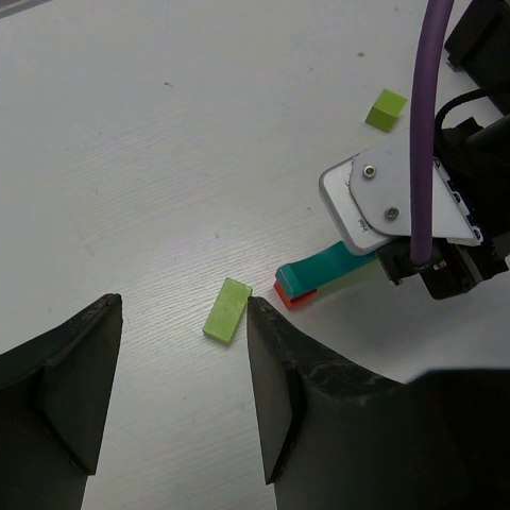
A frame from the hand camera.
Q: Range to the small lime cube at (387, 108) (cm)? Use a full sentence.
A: Measured from the camera, the small lime cube at (387, 108) is 38.9 cm away.
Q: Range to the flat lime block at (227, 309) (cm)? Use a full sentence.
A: Measured from the camera, the flat lime block at (227, 309) is 34.8 cm away.
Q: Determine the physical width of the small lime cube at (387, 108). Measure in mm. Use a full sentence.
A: To grasp the small lime cube at (387, 108), the gripper must open about 25 mm.
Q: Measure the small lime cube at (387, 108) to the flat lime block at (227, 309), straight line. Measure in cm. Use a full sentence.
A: The small lime cube at (387, 108) and the flat lime block at (227, 309) sit about 24.2 cm from each other.
